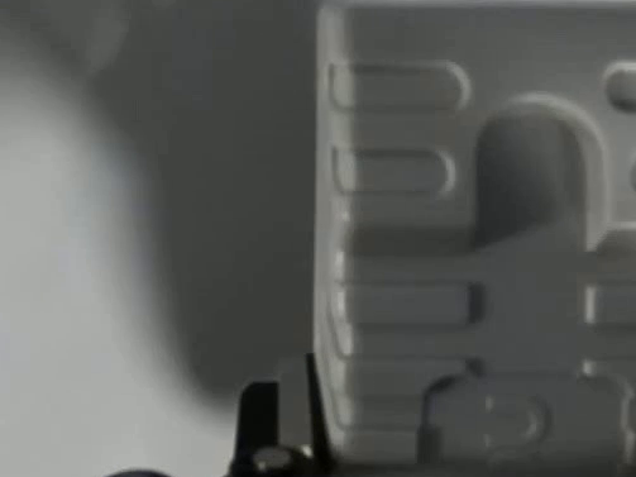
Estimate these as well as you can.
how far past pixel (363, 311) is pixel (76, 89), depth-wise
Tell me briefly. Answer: I'd say 12.3cm.
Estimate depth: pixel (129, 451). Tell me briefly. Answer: Depth: 24.6cm.
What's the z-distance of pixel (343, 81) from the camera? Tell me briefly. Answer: 12.0cm or so.
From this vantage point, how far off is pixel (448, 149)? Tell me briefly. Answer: It's 11.9cm away.
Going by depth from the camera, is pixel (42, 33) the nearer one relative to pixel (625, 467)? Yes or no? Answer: No.
